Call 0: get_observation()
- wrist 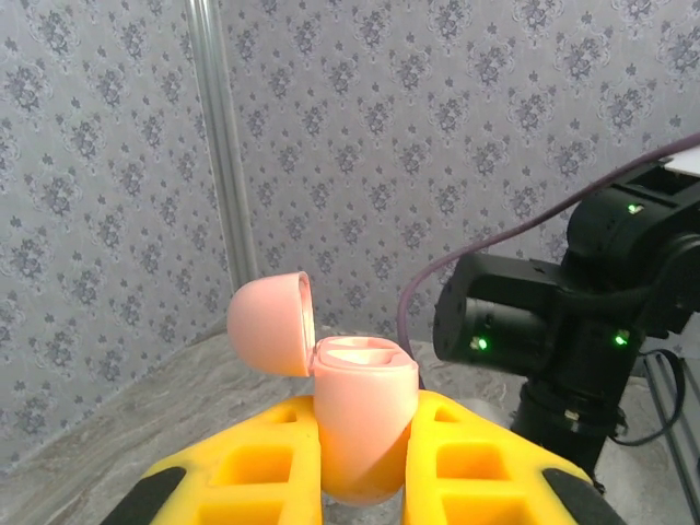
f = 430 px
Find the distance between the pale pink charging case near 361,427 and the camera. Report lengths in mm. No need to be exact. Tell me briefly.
I'd estimate 75 mm.
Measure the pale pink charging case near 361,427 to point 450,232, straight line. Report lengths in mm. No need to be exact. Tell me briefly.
approx 661 mm
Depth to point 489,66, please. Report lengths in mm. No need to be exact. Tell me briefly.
606 mm.
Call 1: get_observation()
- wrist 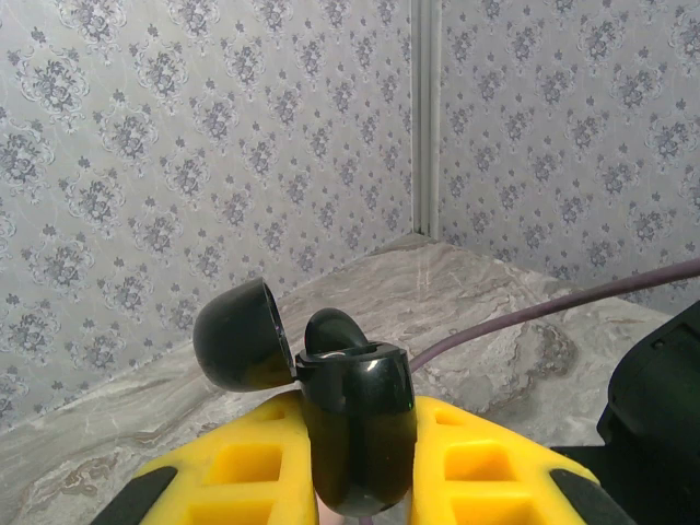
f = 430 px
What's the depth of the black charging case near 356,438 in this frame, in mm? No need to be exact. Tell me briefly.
The camera is 69 mm from the black charging case near 356,438.
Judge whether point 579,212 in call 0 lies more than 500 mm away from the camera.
no
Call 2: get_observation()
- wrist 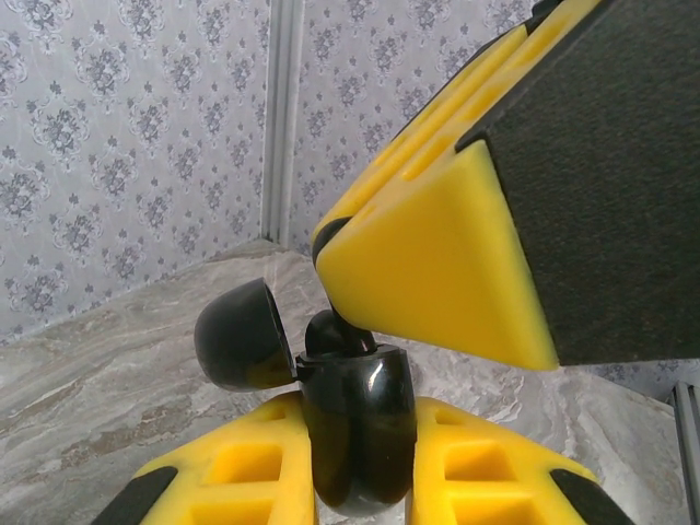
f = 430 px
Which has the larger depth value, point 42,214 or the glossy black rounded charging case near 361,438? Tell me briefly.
Point 42,214 lies farther out.
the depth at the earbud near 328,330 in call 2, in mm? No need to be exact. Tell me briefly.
Looks like 79 mm.
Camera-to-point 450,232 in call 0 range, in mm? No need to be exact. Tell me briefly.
It's roughly 712 mm from the lens.
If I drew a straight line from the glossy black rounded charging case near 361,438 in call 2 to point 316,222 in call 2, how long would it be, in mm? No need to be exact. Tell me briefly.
It's about 790 mm.
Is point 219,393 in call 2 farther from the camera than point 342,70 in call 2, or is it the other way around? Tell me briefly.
Point 342,70 in call 2, it's more distant.
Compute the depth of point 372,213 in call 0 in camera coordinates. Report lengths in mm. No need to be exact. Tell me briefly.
Depth: 755 mm.
